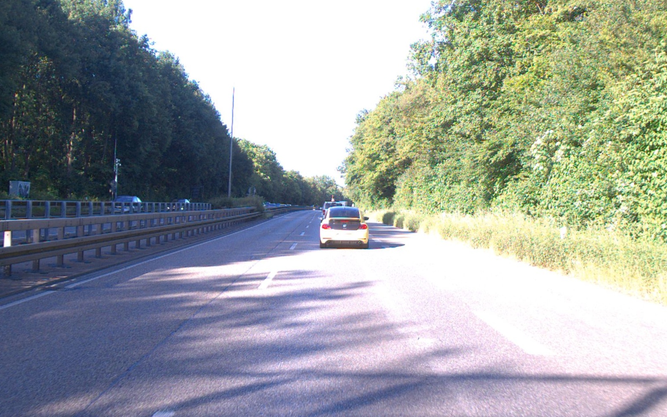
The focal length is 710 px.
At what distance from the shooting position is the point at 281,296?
12.1 meters

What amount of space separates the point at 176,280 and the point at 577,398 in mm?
10169

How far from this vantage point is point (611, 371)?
680 centimetres

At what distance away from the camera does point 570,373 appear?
21.9ft

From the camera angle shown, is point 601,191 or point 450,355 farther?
point 601,191

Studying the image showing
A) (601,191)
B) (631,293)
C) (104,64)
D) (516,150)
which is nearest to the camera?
(631,293)

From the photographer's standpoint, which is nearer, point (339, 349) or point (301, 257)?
point (339, 349)

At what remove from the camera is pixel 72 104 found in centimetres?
6882

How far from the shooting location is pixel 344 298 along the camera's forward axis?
1194cm

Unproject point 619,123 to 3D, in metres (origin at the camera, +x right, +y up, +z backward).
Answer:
(8.05, 2.29, -19.92)

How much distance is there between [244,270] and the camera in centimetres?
1685

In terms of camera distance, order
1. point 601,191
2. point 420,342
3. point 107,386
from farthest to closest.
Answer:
point 601,191, point 420,342, point 107,386

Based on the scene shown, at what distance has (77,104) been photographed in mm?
68756

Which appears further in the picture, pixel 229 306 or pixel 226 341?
pixel 229 306

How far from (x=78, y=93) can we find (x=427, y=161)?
108 ft

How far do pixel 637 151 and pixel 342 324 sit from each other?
12.8m

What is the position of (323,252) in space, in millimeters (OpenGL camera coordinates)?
(-323, -1380, -23489)

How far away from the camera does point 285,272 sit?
646 inches

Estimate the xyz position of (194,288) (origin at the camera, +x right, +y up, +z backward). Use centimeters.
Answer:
(-257, -141, -1324)

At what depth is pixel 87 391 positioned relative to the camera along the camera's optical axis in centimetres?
596

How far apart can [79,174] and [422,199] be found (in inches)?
1450

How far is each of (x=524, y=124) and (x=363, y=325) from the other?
21.3 meters

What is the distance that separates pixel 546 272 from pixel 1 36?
33969 millimetres
